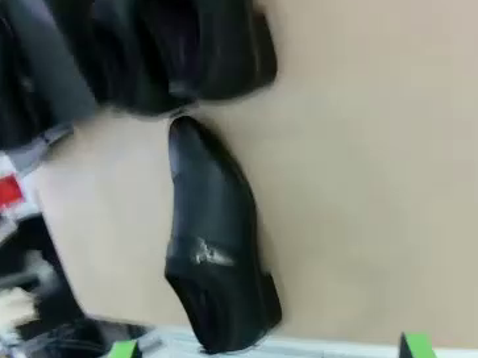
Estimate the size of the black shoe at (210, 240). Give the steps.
True span ≈ 26.9 cm
Endpoints: (179, 117), (237, 348)
Span in pixels = √((237 - 179)² + (348 - 117)²) = 238 px
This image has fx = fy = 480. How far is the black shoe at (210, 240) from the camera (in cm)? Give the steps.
Distance = focal length · true span / span in pixels = 480 · 26.9 / 238 = 54.3 cm
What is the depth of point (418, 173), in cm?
38.3
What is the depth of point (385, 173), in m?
0.405
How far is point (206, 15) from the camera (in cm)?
38.4
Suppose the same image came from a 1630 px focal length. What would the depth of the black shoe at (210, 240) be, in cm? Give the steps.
Distance = focal length · true span / span in pixels = 1630 · 26.9 / 238 = 184.2 cm
